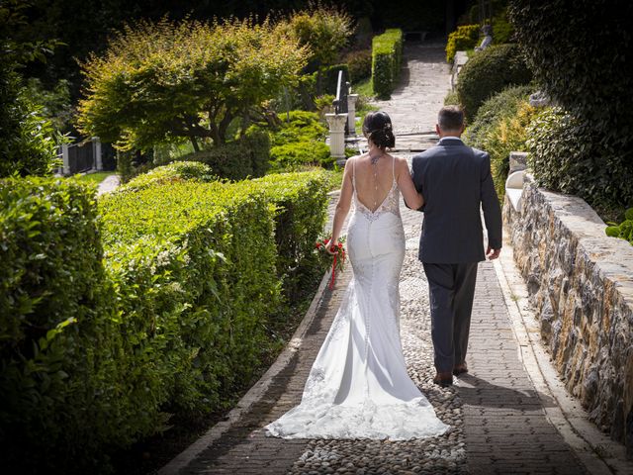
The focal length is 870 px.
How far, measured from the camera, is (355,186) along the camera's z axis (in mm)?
6453

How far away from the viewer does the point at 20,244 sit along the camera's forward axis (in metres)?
3.58

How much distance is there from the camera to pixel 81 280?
4.01 m

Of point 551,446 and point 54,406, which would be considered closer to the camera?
point 54,406

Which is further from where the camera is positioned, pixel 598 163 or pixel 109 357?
pixel 598 163

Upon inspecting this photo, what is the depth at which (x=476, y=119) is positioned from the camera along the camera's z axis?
19.1 meters

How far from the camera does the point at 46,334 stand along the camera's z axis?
3.64m

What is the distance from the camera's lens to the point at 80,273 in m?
3.99

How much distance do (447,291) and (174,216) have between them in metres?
2.03

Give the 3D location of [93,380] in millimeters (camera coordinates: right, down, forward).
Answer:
(-1034, 662, 4047)

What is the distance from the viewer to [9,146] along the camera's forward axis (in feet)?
22.7

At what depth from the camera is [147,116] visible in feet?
57.7

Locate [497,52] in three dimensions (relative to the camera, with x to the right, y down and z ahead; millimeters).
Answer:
(4222, -4291, 20312)

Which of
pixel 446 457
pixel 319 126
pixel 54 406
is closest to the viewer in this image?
pixel 54 406

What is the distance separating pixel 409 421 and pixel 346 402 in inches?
22.7

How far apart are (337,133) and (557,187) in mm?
12392

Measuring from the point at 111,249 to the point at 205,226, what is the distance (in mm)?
918

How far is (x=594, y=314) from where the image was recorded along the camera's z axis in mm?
5625

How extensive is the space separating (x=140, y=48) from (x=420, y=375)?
13.0m

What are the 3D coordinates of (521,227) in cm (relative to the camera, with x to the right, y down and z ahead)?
(241, -12, 1023)

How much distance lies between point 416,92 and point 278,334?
23718 millimetres

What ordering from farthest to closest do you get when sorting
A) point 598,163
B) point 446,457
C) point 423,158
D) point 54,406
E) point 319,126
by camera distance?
1. point 319,126
2. point 598,163
3. point 423,158
4. point 446,457
5. point 54,406

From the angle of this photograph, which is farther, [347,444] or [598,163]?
[598,163]
